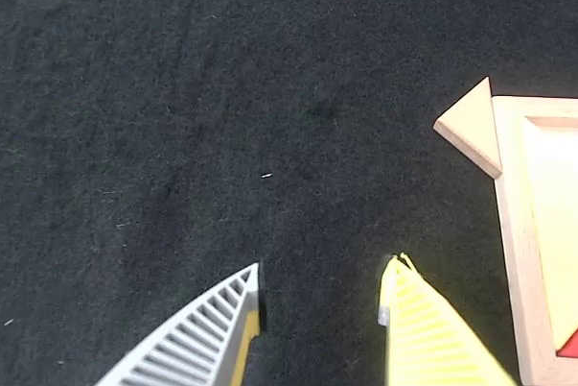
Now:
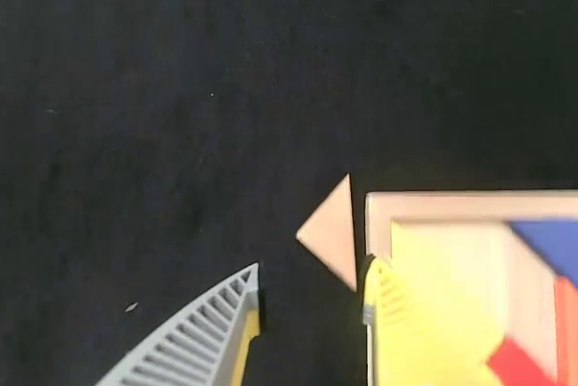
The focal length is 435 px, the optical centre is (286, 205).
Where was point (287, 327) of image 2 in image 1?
[428, 205]
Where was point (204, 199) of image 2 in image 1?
[349, 89]
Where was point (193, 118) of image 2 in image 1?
[342, 29]
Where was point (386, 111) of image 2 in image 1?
[517, 34]
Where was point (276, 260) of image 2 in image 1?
[417, 144]
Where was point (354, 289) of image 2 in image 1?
[497, 176]
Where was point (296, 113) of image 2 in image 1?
[434, 31]
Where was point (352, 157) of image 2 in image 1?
[487, 66]
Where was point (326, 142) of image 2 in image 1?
[462, 53]
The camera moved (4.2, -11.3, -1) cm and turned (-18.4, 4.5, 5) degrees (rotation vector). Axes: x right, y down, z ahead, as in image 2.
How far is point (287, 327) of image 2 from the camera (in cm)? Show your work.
In image 1: (428, 205)
Lens distortion: small
With the camera's turn undone = (428, 205) rotated by (18.4, -4.5, -5) degrees = (391, 50)
Shift in y = 50 − 327 = -277 px
Pixels from centre = 50 − 205 = -155 px
Depth = (focal length × move down − pixels from centre × move ahead) ÷ shift = (435 × (-11.3) − (-155) × (-1)) ÷ (-277) = (-4915.5 − 155) ÷ (-277) = -5070.5 ÷ (-277) = 18.3 cm
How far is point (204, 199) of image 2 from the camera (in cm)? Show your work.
In image 1: (349, 89)
Lens distortion: small
With the camera's turn undone = (349, 89) rotated by (18.4, -4.5, -5) degrees = (303, -84)
Shift in y = -84 − 199 = -283 px
Pixels from centre = -84 − 205 = -289 px
Depth = (focal length × move down − pixels from centre × move ahead) ÷ shift = (435 × (-11.3) − (-289) × (-1)) ÷ (-283) = (-4915.5 − 289) ÷ (-283) = -5204.5 ÷ (-283) = 18.4 cm
